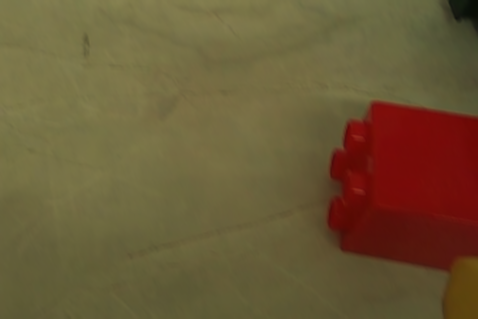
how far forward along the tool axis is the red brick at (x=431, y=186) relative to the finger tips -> 0.034 m
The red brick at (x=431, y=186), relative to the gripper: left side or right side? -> right
